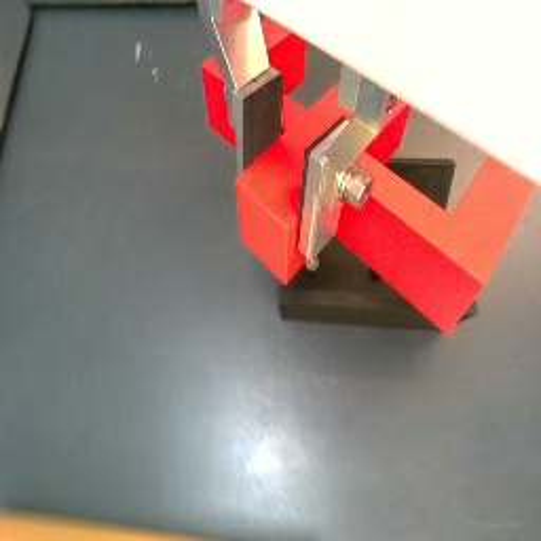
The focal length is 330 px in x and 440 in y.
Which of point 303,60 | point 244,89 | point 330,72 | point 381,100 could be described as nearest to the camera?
point 381,100

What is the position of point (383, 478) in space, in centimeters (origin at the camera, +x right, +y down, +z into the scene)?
(8.2, 10.6, 22.5)

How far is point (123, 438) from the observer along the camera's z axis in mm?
246

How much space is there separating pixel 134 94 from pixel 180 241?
12.8cm

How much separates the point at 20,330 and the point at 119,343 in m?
0.088

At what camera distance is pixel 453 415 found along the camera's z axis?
230mm

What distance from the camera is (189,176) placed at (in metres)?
0.290

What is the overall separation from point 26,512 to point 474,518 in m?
0.313

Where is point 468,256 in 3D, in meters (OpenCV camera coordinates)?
(0.082, -0.005, 0.132)

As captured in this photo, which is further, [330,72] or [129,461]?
[330,72]

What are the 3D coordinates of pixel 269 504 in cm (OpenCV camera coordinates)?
(0.4, 12.0, 22.8)

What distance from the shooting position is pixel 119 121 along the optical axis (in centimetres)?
30.9

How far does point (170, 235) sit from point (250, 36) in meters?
0.170

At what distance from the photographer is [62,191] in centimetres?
29.8

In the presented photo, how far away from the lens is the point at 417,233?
0.138 metres

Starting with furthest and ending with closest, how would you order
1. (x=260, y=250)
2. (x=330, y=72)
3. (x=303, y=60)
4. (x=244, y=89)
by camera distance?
1. (x=330, y=72)
2. (x=303, y=60)
3. (x=260, y=250)
4. (x=244, y=89)

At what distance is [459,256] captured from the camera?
0.434ft

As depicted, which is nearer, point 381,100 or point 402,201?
point 381,100

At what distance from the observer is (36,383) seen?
261 millimetres

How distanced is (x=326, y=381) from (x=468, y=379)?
0.329ft

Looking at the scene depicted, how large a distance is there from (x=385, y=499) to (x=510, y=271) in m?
0.158

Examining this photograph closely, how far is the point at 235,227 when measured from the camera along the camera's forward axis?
27.6 centimetres

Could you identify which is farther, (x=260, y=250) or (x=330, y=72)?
(x=330, y=72)
